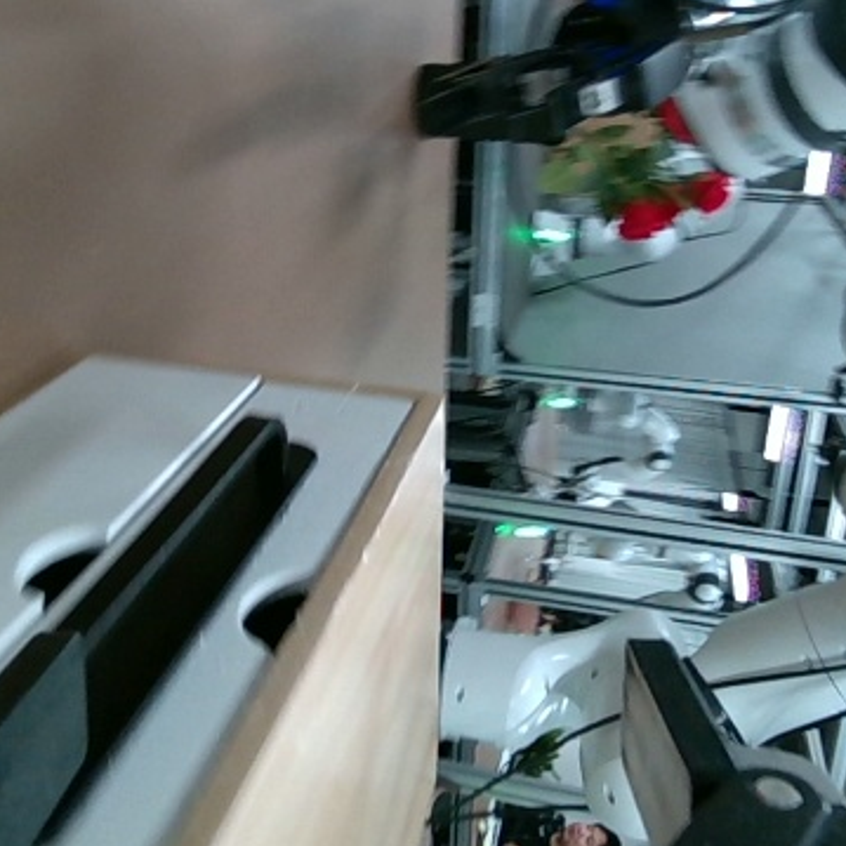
[request] State the lateral offset of the drawer at 349,439 with respect to the gripper tips. A rough figure will do. Write numbers in words.
[reply] nineteen millimetres left
[request] By how much should the gripper move forward to bring its tips level with the drawer at 349,439? A rough figure will do. Write numbers in words.
[reply] two hundred thirty-nine millimetres
